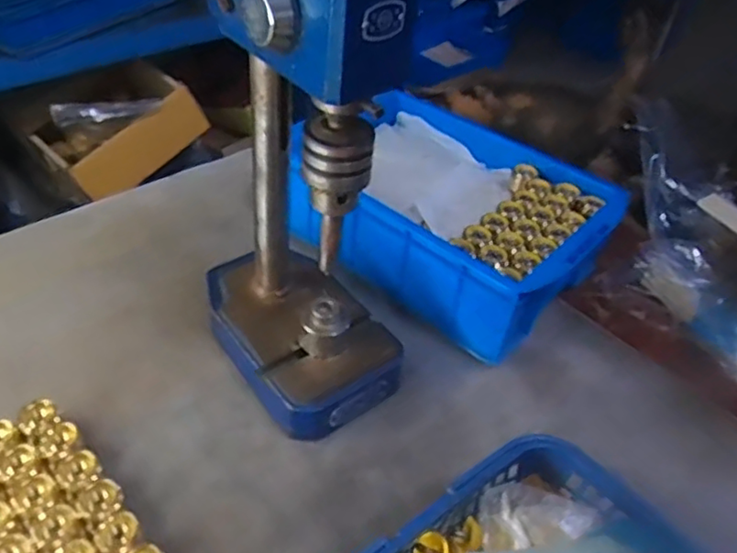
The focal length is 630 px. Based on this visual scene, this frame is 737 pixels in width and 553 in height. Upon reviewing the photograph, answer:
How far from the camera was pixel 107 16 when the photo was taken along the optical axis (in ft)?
3.707

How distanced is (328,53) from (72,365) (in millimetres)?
390

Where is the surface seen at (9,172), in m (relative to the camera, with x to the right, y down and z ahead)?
(-0.788, -0.227, 1.363)

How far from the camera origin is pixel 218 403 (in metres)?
0.556

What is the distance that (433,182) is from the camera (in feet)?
2.275

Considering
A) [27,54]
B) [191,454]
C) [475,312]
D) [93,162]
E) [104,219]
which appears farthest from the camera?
[93,162]

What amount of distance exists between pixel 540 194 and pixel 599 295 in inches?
5.32

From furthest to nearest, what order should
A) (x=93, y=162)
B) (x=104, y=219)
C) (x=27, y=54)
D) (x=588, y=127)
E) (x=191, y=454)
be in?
1. (x=93, y=162)
2. (x=27, y=54)
3. (x=588, y=127)
4. (x=104, y=219)
5. (x=191, y=454)

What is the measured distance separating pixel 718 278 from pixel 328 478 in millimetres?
430

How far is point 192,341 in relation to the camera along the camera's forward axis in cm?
60.1

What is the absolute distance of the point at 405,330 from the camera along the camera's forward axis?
0.628 meters

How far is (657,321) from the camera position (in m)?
0.680

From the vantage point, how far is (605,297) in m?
0.715

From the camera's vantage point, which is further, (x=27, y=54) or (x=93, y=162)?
(x=93, y=162)

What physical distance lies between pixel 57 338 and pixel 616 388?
53.6 centimetres

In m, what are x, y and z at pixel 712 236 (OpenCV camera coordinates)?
(0.377, -0.044, 0.688)

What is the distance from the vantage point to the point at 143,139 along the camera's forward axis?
4.227ft

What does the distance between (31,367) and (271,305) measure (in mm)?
220

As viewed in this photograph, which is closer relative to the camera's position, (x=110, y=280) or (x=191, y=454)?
(x=191, y=454)

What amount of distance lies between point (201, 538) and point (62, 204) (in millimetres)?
1186

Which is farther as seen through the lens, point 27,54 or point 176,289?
point 27,54

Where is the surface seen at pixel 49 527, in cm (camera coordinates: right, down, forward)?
(-22.7, 17.8, 44.7)

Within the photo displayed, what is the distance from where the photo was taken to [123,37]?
3.855 ft
